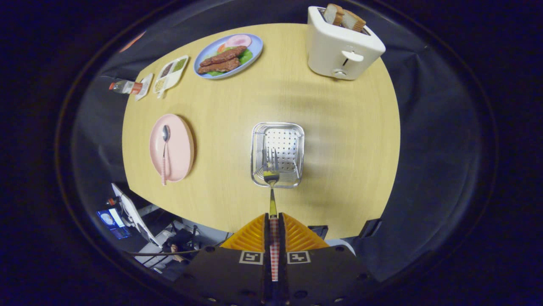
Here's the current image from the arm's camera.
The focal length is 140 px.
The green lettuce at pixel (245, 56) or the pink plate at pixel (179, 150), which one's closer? green lettuce
